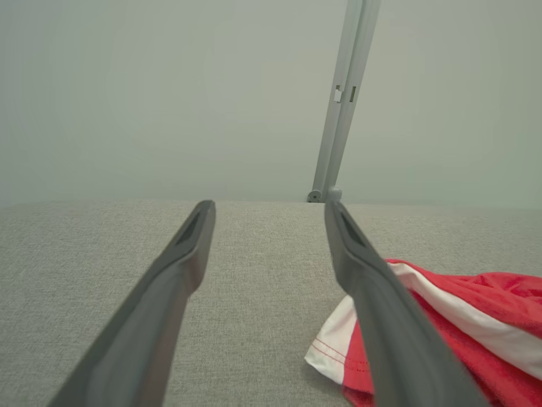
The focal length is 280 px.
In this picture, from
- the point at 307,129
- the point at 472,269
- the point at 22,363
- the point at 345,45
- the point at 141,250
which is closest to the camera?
the point at 22,363

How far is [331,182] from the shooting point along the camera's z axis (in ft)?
2.429

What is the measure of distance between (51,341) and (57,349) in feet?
0.036

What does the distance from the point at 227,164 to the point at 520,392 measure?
1.963 feet

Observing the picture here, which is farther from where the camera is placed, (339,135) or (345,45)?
(339,135)

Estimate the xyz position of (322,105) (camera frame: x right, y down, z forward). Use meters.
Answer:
(0.115, -0.222, 0.622)

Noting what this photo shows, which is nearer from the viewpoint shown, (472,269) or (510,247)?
(472,269)

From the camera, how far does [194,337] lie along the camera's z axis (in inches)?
8.08

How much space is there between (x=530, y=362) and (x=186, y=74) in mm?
624

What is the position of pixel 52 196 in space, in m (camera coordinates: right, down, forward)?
(-0.534, -0.016, 0.641)

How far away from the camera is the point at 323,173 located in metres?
0.715

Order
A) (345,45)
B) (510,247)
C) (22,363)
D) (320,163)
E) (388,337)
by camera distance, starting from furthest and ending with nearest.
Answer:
(320,163) > (345,45) > (510,247) > (22,363) > (388,337)

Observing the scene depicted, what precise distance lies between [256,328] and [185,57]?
1.737 feet

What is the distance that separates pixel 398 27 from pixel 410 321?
68.5 cm

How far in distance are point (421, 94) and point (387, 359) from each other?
731 mm

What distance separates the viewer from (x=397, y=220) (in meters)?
0.398

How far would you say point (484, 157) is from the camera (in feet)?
2.483

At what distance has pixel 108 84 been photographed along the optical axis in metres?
0.539

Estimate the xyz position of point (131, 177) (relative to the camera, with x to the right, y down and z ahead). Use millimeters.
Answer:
(-338, -62, 648)

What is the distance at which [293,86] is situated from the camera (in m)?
0.593

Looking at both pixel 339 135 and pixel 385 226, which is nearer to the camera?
pixel 385 226

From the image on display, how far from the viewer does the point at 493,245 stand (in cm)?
35.9

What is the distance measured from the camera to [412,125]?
0.686 m
